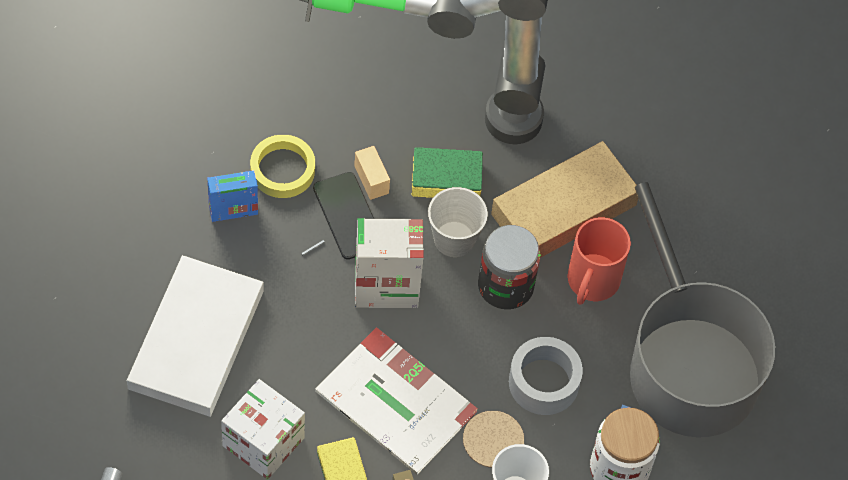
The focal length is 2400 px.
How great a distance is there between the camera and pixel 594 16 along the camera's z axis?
387.8 centimetres

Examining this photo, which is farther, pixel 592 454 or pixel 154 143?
pixel 154 143

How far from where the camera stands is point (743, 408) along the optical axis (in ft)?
11.42

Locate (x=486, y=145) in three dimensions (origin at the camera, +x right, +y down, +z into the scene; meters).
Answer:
(0.098, -0.148, 3.751)

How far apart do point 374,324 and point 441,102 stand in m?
0.41

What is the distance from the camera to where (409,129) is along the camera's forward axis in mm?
3758

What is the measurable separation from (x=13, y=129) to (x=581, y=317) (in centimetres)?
92.5

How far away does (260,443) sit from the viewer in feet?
11.13

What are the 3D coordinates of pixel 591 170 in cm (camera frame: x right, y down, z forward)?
(25.7, -10.7, 368.3)

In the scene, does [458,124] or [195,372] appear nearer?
[195,372]

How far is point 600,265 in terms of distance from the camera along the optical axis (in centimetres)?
353.0

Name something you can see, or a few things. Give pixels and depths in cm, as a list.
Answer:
- pot (697, 348): 359.6 cm
- box (568, 197): 365.8 cm

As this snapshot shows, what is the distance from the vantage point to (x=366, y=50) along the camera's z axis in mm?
3824

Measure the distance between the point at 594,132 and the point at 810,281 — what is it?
1.349 ft

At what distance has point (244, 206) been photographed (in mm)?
3641

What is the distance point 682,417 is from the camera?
347.8 centimetres

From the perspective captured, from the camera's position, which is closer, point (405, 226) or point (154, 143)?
point (405, 226)

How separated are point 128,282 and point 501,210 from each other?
573 mm
